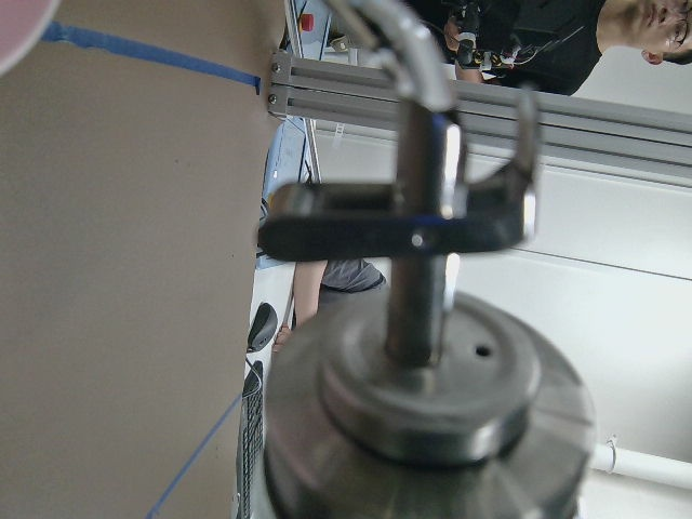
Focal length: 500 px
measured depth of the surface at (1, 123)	22.6 centimeters
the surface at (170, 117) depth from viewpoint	36.9 centimeters
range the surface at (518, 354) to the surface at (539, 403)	1.5 centimeters
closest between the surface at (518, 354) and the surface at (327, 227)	the surface at (327, 227)
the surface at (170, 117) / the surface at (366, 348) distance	28.8 centimeters
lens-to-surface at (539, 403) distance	14.2 centimeters
